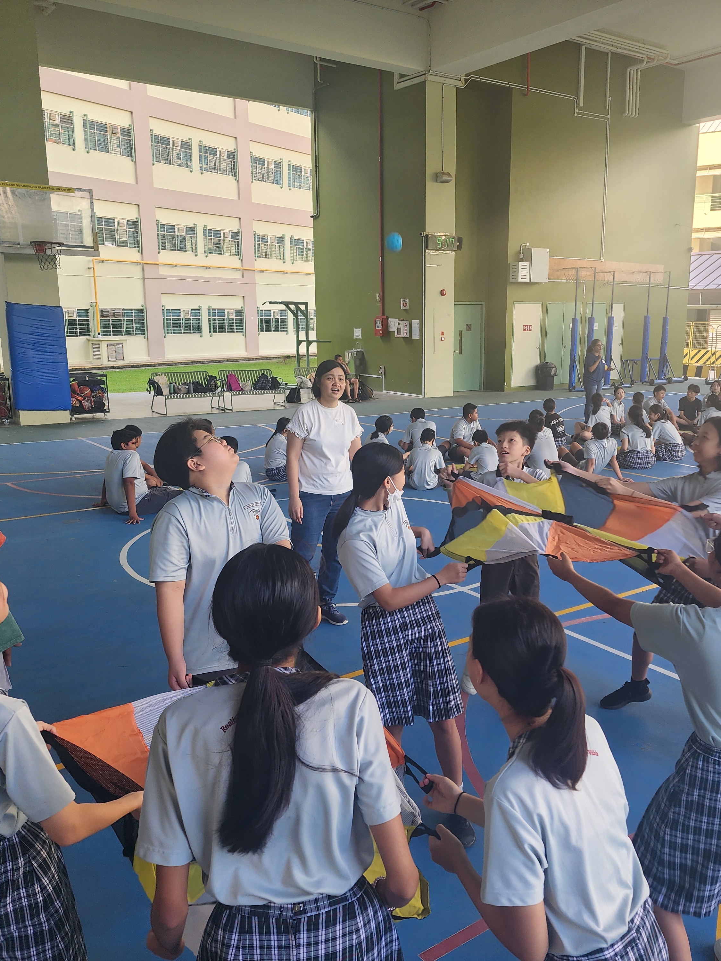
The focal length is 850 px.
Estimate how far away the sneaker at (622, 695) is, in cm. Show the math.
Edge pixels: (599, 703), (649, 689)
True span across the line of sight ≈ 26.7 cm
Span in the image = √((649 - 599)² + (703 - 689)²) = 52 px
Distance from the camera = focal length · true span / span in the image = 850 · 26.7 / 52 = 436.4 cm
